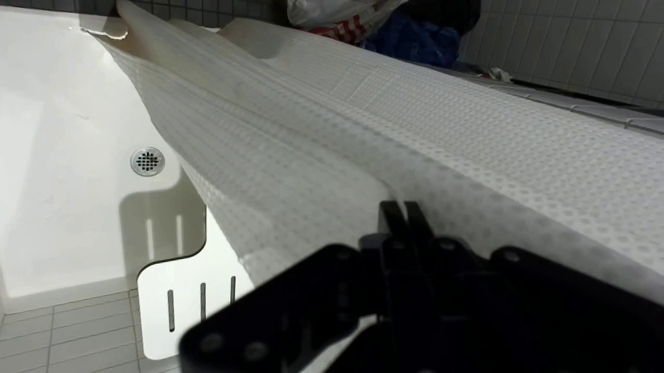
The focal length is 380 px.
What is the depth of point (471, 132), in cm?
44.9
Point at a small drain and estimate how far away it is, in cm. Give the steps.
Location: (148, 162)
Endpoints: (147, 147), (147, 176)
Apparent span = 176 - 147 = 29 px
Physical span ≈ 11.0 cm
Depth = focal length × physical span / apparent span = 380 × 11.0 / 29 = 144.1 cm
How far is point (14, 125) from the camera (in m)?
1.153
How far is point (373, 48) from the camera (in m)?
1.448
